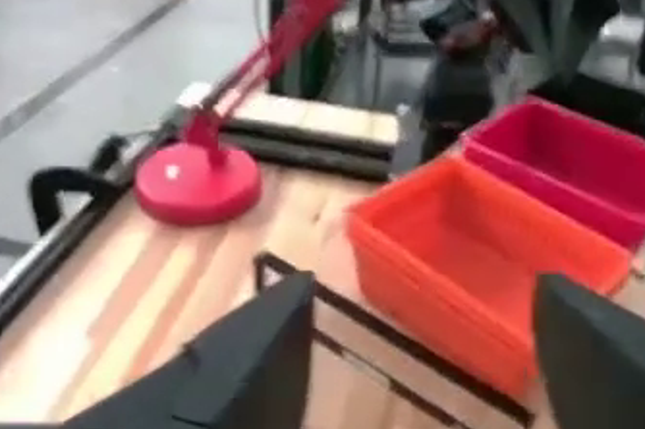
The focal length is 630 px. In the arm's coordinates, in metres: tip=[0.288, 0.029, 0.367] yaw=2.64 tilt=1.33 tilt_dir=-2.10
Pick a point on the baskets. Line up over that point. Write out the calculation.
Baskets: pixel (499, 259)
Spot straight below the gripper: below the picture
Gap right in the picture ≈ 0.099 m
Gap up in the picture ≈ 0.283 m
Picture right, in the arm's axes = (cos(yaw), sin(yaw)) = (cos(2.64), sin(2.64)) = (-0.877, 0.481)
Picture up, in the arm's axes = (-sin(yaw), cos(yaw)) = (-0.481, -0.877)
Move = gap right * picture right + gap up * picture up = 0.099 * (-0.877, 0.481) + 0.283 * (-0.481, -0.877) = (-0.223, -0.201) m
New position = tip + move = (0.288, 0.029) + (-0.223, -0.201) = (0.065, -0.172) m
Length of the move = sqrt((-0.223)^2 + (-0.201)^2) = 0.300 m
Lined up before moving (within 0.02 m)? 0.300 >= 0.02, so no
